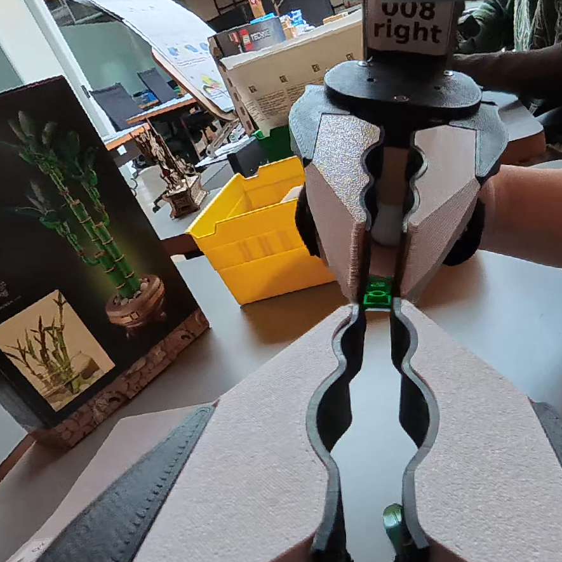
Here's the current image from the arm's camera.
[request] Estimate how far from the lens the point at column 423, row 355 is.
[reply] Around 10.4 cm
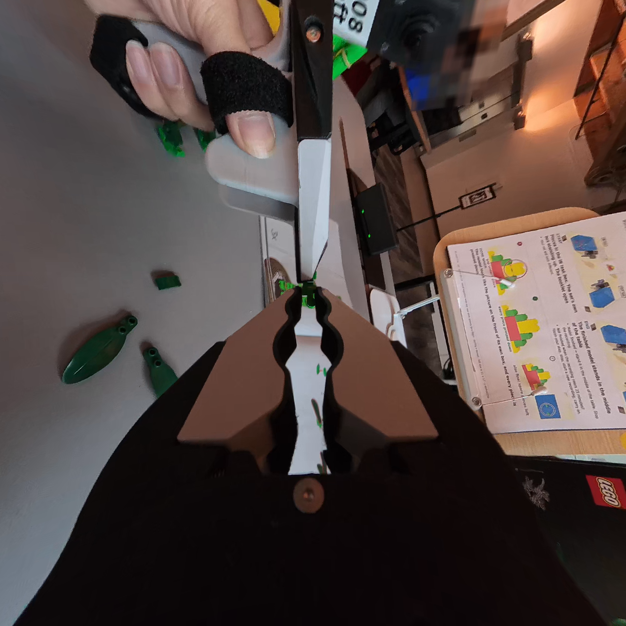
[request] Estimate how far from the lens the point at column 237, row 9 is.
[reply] Around 11.4 cm
